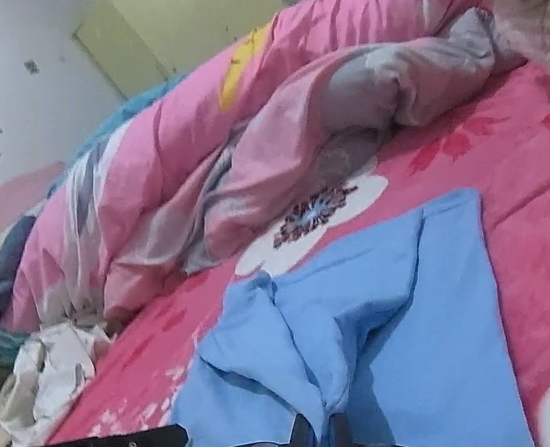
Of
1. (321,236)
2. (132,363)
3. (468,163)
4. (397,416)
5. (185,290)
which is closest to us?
(397,416)

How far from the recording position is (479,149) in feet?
1.55

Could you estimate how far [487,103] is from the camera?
1.862 feet

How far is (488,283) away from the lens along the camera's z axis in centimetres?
25.0

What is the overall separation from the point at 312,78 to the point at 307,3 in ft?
0.72

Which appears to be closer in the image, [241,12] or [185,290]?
[185,290]

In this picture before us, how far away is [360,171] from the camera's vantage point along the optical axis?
664 mm

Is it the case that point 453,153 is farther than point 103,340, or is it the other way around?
point 103,340

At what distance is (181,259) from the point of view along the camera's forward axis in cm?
80.9

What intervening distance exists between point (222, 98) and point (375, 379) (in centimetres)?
59.5

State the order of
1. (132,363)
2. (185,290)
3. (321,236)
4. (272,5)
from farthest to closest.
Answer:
(272,5) → (185,290) → (132,363) → (321,236)

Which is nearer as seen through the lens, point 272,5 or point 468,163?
point 468,163

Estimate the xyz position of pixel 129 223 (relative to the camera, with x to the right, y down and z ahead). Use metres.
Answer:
(-0.253, -0.006, 0.795)

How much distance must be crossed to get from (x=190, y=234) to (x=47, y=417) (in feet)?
1.26

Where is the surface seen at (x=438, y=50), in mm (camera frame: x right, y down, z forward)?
(212, -243, 582)

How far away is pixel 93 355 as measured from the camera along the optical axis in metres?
0.76

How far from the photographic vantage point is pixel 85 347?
2.507 ft

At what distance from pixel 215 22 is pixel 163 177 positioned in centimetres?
187.6

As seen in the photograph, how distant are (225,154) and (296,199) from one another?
14.2 cm

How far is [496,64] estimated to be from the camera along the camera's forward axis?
622mm

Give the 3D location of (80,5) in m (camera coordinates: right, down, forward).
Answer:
(-1.307, -1.505, 2.718)

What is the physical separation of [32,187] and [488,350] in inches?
80.44

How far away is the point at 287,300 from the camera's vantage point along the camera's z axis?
393 mm
